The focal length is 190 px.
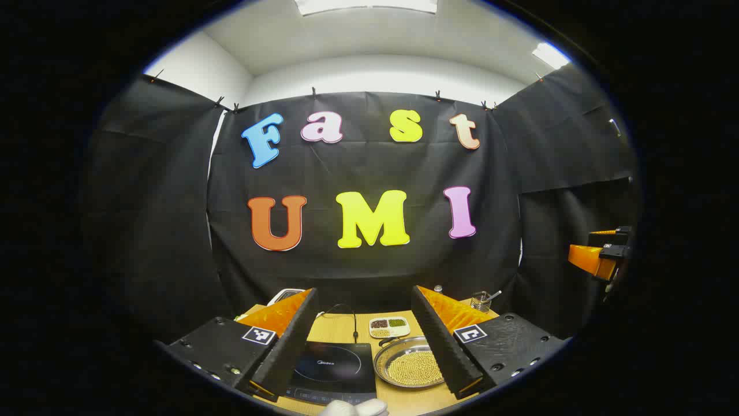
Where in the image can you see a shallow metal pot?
(411, 367)

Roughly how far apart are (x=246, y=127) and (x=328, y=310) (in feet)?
3.974

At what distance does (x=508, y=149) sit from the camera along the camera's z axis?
79.0 cm

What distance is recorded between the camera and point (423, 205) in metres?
0.821

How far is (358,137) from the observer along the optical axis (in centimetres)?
82.9

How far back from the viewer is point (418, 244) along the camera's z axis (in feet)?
2.641

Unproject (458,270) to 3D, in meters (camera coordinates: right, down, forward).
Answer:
(0.455, 0.335, 0.803)

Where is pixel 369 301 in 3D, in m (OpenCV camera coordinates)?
(0.006, 0.482, 0.777)

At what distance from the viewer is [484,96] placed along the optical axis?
2.935ft

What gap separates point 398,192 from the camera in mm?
820

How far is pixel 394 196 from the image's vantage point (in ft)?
2.684

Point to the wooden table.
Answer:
(346, 329)

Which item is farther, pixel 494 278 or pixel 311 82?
pixel 311 82

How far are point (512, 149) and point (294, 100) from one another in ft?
4.263

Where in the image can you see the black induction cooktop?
[332, 367]

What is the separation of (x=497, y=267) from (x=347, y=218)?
0.834 meters

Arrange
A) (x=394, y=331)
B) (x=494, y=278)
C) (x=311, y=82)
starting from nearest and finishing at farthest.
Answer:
1. (x=394, y=331)
2. (x=494, y=278)
3. (x=311, y=82)

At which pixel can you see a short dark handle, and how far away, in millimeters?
[387, 341], 485 millimeters

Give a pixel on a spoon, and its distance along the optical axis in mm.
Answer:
[495,294], 530 mm

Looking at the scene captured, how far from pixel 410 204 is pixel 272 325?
0.790 metres

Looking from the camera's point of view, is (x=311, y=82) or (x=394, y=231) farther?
(x=311, y=82)

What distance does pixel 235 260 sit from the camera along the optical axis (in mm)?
731
